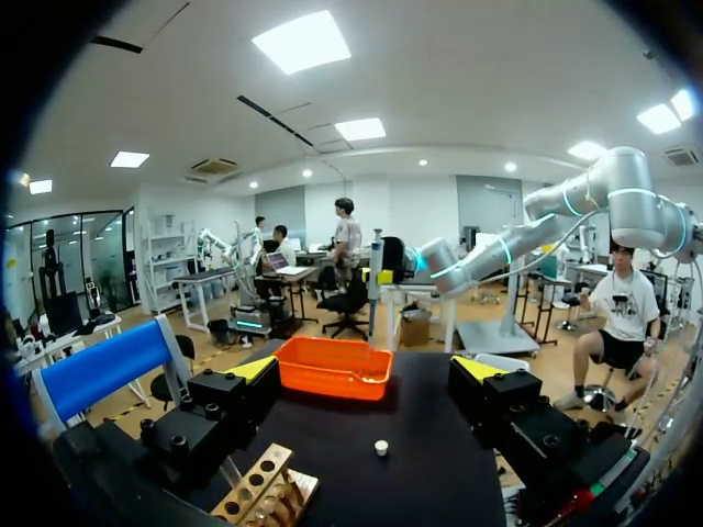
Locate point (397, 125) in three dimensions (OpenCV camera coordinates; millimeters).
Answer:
(469, -2014, 2677)

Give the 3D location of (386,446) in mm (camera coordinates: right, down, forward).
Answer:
(41, 298, 323)

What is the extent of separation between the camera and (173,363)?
0.882ft

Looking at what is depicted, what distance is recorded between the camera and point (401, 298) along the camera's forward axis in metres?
3.374

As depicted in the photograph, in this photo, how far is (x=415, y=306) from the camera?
8.772 ft

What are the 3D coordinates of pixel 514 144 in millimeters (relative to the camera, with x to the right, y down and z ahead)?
(2419, -2069, 2698)

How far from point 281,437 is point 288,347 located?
0.279 meters

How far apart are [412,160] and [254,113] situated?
116.77 inches

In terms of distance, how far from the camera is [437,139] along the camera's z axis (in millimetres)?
3083

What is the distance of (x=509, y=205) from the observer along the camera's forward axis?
4.581 meters

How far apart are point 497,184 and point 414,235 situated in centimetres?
241.5

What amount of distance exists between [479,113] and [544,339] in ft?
8.870

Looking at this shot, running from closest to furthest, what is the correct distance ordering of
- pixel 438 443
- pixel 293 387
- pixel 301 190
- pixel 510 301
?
pixel 438 443, pixel 293 387, pixel 510 301, pixel 301 190

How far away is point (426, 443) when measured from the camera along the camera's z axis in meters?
0.344

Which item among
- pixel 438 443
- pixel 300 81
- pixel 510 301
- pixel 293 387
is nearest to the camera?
pixel 438 443

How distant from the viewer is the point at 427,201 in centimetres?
499.6

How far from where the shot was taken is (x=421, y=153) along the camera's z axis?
3.487 meters

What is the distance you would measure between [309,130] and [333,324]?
2.573 m

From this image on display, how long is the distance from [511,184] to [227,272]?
19.886 feet

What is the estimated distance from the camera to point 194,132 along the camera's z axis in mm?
1902

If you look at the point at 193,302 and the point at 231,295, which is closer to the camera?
the point at 193,302

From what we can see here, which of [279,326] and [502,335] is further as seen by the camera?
[279,326]

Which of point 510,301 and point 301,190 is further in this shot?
point 301,190
